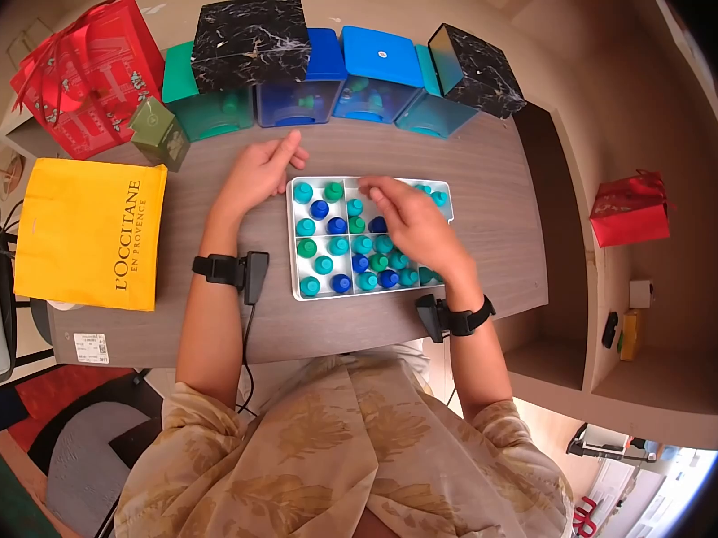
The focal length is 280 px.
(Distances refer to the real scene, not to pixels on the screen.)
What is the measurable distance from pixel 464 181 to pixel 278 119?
35.1 centimetres

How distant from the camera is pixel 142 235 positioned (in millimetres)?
259

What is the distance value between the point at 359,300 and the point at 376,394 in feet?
0.46

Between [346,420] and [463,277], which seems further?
[463,277]

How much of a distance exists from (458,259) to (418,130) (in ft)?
0.92

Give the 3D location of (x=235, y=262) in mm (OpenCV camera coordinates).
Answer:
(-156, -9, 327)

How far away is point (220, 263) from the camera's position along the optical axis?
0.30 metres

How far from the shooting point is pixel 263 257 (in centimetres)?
34.0

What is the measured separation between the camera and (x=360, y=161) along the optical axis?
1.395 feet

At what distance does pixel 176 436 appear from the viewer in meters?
0.19

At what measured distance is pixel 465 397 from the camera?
14.63 inches

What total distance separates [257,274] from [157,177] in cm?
18.9

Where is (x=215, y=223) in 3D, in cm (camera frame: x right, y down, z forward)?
(-17.8, -5.6, 30.5)

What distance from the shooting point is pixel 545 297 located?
0.55 metres

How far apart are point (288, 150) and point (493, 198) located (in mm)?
413

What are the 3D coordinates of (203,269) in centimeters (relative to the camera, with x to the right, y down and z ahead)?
(-18.8, 0.1, 29.6)

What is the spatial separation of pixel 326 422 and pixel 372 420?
0.05 m

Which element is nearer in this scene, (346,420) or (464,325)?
(346,420)

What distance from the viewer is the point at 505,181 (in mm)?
523

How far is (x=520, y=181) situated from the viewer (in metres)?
0.54
